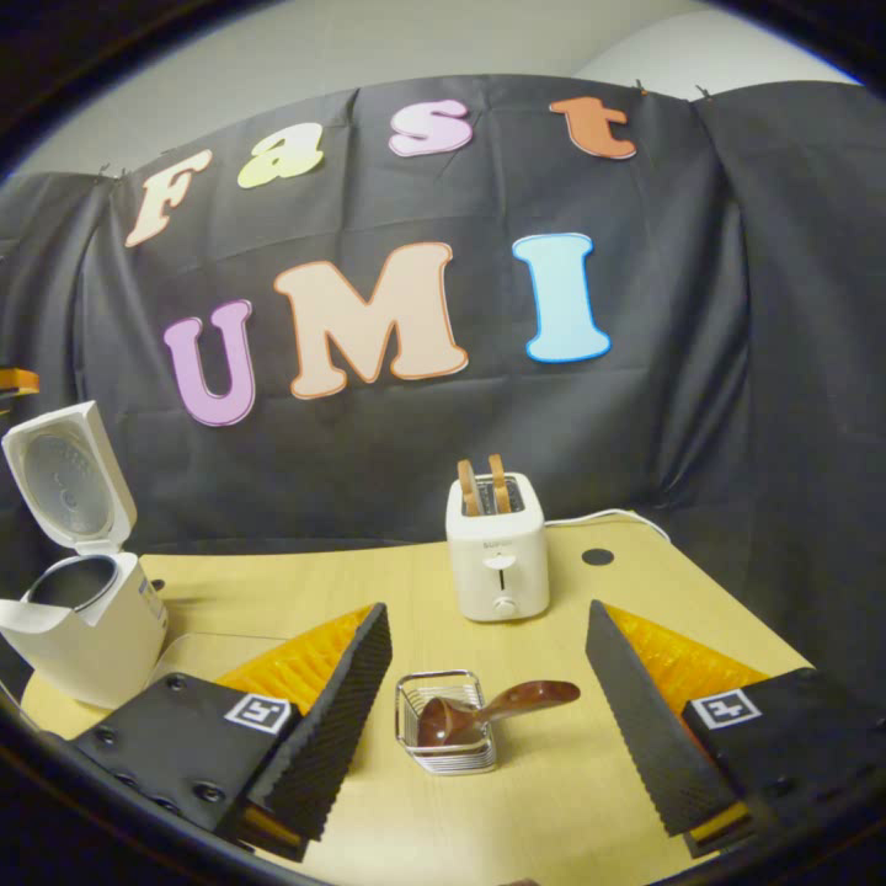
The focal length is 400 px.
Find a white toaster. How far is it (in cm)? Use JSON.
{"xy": [495, 539], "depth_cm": 45.1}
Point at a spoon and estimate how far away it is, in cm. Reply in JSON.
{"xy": [450, 721], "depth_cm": 23.3}
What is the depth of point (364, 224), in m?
0.653
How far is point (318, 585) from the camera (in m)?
0.599
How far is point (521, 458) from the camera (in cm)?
76.4
